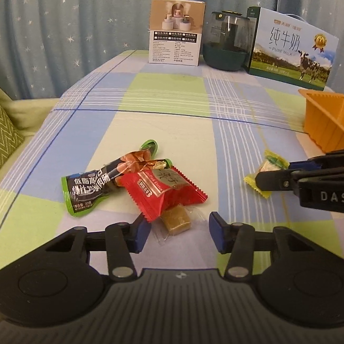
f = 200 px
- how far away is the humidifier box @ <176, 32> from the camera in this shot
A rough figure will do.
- It's about 406 millimeters away.
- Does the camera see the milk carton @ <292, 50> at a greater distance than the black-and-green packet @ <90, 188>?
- yes
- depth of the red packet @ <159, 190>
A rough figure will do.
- Looks like 153 millimeters.
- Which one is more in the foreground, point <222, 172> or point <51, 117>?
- That would be point <222, 172>.
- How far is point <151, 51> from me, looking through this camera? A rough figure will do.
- Maybe 446 millimeters.
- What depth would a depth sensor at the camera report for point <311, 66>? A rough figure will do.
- Maybe 409 millimeters.
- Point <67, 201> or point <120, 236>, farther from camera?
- I'd go with point <67, 201>.
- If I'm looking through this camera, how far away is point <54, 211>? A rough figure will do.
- The camera is 171 millimeters from point <54, 211>.
